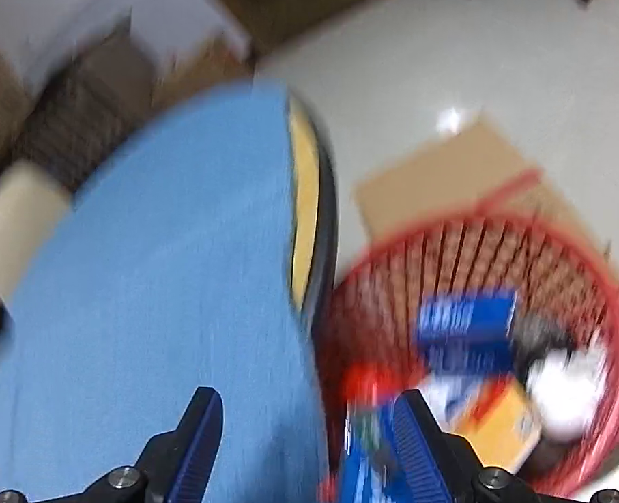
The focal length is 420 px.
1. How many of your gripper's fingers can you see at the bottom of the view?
There are two gripper fingers in view.
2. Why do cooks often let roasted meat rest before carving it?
So it keeps more of its juices
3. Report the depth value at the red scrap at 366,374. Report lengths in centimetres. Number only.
31
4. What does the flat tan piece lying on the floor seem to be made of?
It seems to be made of cardboard.
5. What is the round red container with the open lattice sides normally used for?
Holding rubbish or other items
